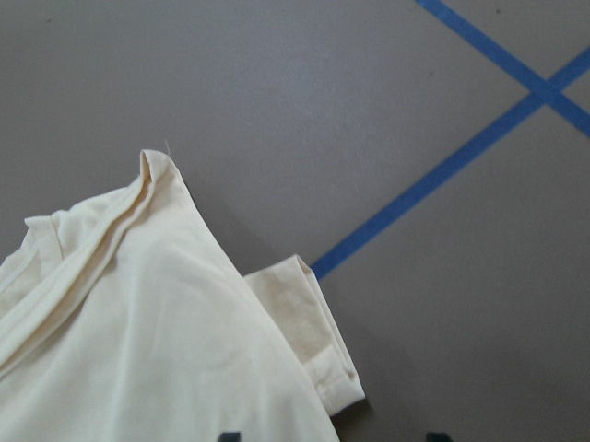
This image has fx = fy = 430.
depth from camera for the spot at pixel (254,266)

24.7 cm

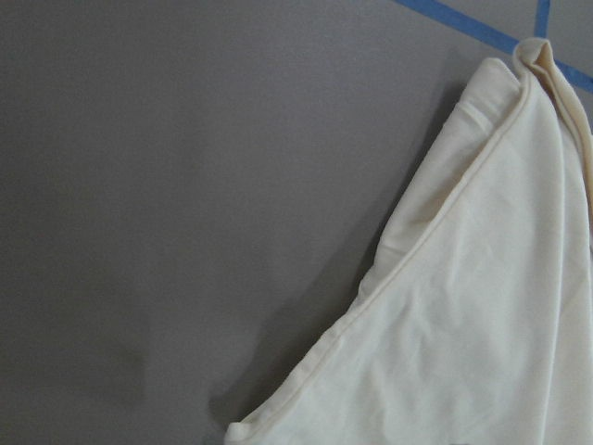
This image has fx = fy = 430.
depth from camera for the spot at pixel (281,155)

18.9 cm

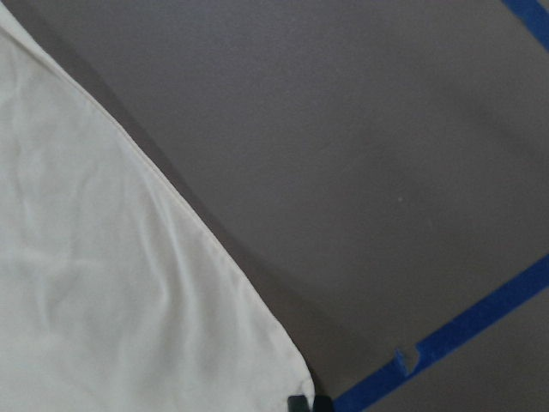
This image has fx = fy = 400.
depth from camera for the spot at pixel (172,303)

18.2 cm

